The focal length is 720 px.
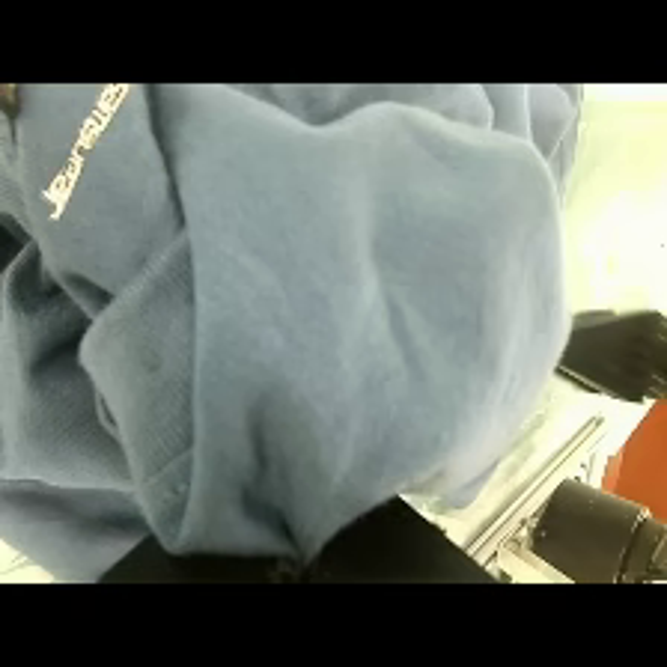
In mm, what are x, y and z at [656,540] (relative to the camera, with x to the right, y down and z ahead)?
(270, 153, 559)

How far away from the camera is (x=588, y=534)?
1.909 feet

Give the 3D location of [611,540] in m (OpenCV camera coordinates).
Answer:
(0.239, 0.156, 0.568)

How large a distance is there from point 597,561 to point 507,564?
7.2cm

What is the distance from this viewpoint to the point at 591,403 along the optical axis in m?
0.678

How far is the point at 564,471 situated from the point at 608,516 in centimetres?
6.5

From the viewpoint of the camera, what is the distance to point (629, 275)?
65.0 centimetres

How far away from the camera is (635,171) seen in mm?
578

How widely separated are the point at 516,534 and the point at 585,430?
164 mm

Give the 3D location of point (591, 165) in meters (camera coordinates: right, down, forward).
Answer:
(0.196, -0.126, 0.501)

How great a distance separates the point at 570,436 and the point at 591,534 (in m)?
0.106

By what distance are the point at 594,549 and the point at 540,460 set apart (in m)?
0.081

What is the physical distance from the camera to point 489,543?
541mm

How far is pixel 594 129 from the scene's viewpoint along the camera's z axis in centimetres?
48.3

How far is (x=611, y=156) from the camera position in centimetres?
52.6

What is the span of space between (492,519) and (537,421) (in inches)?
3.40

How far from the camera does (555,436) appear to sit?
62.1 cm

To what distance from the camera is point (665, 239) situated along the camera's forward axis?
70.7 centimetres
